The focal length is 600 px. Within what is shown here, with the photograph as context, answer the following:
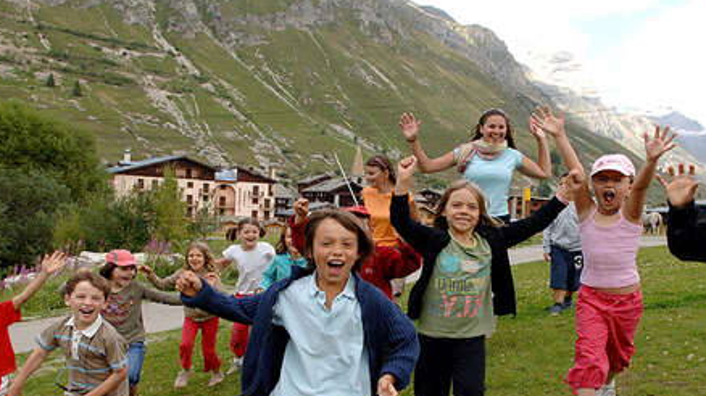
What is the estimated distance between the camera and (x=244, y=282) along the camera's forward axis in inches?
389

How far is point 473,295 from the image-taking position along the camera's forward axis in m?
5.02

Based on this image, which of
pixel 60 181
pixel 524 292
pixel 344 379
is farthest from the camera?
pixel 60 181

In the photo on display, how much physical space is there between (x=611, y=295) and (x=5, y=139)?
67.7 meters

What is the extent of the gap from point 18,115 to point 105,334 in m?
66.5

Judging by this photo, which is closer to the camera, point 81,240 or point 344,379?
point 344,379

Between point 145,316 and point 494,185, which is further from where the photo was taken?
point 145,316

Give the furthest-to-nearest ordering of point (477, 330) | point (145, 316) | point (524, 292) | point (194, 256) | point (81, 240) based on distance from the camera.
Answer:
point (81, 240), point (145, 316), point (524, 292), point (194, 256), point (477, 330)

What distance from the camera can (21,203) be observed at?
3373 centimetres

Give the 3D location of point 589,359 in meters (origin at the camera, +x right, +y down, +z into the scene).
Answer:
(1.99, 1.36, 4.92)

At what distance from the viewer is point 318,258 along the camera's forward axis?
410cm

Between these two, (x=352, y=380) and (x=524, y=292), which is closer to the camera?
(x=352, y=380)

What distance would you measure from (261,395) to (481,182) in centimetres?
357

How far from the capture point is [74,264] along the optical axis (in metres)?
25.3

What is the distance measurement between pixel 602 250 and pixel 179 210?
2638 centimetres

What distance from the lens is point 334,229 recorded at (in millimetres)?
4078

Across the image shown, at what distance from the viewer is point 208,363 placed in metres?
9.29

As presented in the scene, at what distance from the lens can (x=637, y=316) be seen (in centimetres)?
532

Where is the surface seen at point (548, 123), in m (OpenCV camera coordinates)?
(1.93, -0.74, 5.83)

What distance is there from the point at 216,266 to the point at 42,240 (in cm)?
2584

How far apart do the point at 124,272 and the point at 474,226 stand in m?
4.51

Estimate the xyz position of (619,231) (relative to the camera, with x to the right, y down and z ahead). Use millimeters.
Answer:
(2416, 300, 5302)

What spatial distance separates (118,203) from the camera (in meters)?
30.0
